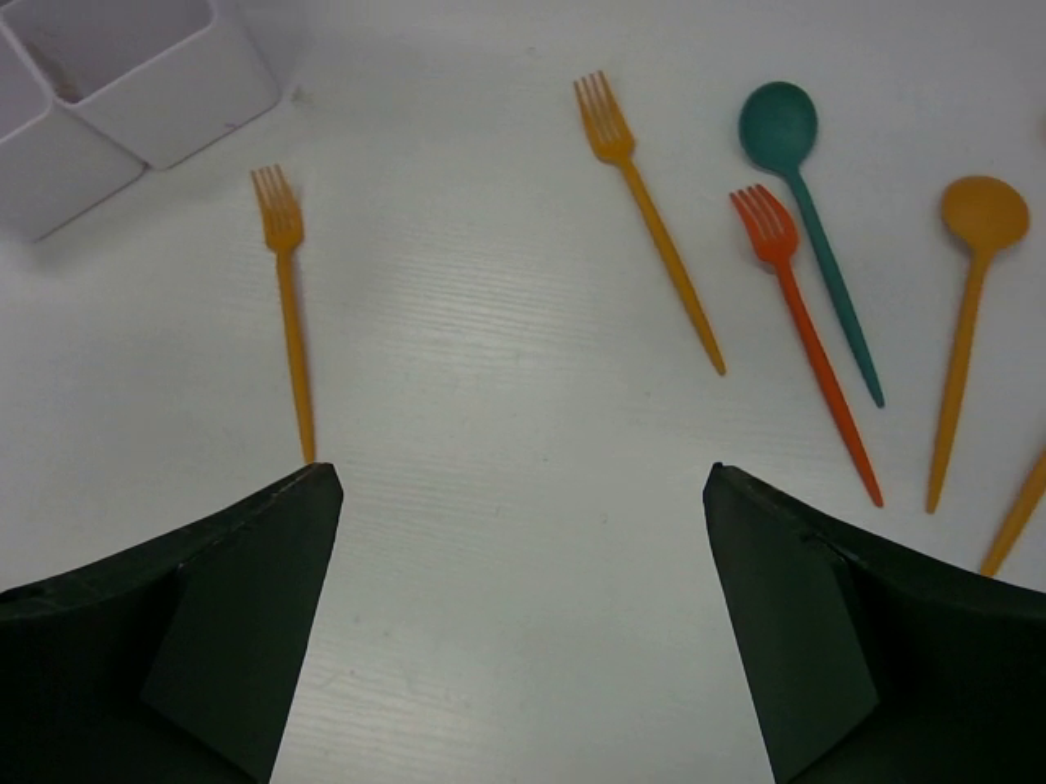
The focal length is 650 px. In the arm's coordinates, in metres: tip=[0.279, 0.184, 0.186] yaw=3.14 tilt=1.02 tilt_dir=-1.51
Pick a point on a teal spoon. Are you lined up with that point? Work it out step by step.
Teal spoon: at (806, 213)
Going straight down, the gripper lands at: (567, 489)
Offset right in the image ≈ 0.127 m
Offset up in the image ≈ 0.140 m
Image right, in the arm's axes = (cos(yaw), sin(yaw)) = (cos(3.14), sin(3.14)) = (-1.000, 0.002)
Image up, in the arm's axes = (-sin(yaw), cos(yaw)) = (-0.002, -1.000)
Move = offset right × image right + offset up × image up = 0.127 × (-1.000, 0.002) + 0.140 × (-0.002, -1.000) = (-0.127, -0.140) m
New position = tip + move = (0.279, 0.184) + (-0.127, -0.140) = (0.152, 0.044) m
Length of the move = √((-0.127)² + (-0.140)²) = 0.189 m
Lined up (within 0.02 m)? 0.189 ≥ 0.02, so no
